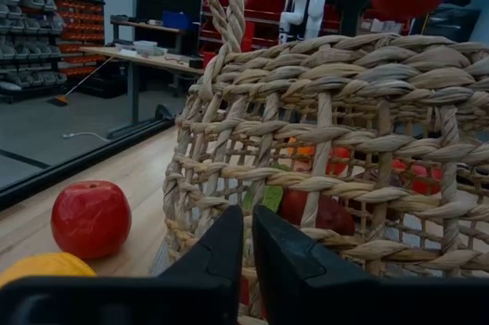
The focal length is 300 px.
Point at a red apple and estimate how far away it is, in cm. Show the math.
Location: (90, 218)
Edge pixels: (51, 219), (130, 219)
Size in pixels = 130 - 51 = 79 px
True size ~ 7.7 cm
Depth = focal length * true size / size in pixels = 300 * 7.7 / 79 = 29.2 cm
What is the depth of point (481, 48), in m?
0.113
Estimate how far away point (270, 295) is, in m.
0.084
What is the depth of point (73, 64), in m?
3.691
